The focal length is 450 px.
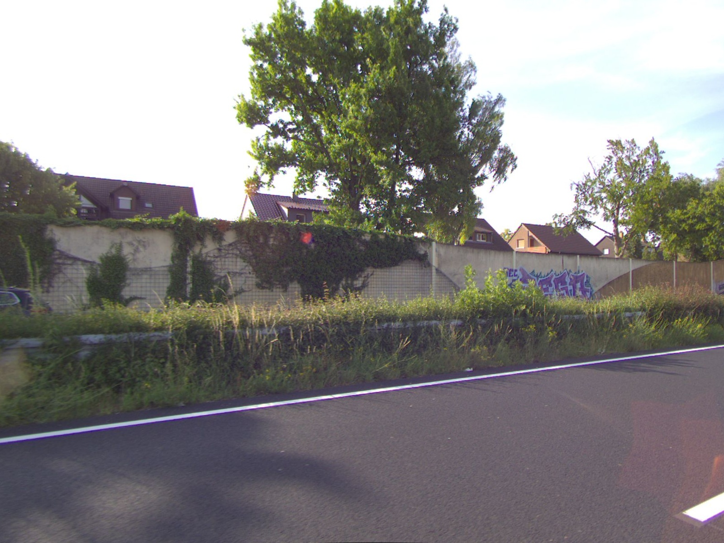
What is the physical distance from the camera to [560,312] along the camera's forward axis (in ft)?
31.9

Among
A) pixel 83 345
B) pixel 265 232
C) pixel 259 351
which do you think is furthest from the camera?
pixel 265 232

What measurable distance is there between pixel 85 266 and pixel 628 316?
17.3m

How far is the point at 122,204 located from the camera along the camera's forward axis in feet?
134

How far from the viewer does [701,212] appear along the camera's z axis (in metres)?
43.2

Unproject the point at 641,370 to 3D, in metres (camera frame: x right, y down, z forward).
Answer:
(4.57, 1.56, 7.12)

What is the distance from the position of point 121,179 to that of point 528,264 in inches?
1240

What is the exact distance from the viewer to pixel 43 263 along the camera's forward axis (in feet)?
50.9

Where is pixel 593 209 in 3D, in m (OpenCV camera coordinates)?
(23.63, -6.11, 44.91)

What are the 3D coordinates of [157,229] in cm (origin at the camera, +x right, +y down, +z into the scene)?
(-780, -154, 1726)

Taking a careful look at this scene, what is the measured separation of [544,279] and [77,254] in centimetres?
2459

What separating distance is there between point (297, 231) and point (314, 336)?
13.3 m

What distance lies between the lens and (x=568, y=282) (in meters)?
28.9

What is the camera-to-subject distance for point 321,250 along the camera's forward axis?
20.1 meters

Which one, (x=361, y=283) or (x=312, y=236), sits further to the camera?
(x=361, y=283)

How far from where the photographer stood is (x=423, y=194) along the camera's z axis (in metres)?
25.5

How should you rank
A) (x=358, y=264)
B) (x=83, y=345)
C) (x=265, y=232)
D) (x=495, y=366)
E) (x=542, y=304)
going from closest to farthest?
(x=83, y=345)
(x=495, y=366)
(x=542, y=304)
(x=265, y=232)
(x=358, y=264)

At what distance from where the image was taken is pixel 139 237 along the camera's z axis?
1695 cm

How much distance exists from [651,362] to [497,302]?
285 cm

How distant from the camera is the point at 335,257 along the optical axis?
20.6 metres

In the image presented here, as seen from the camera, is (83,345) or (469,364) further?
(469,364)

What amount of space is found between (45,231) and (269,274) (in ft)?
25.9
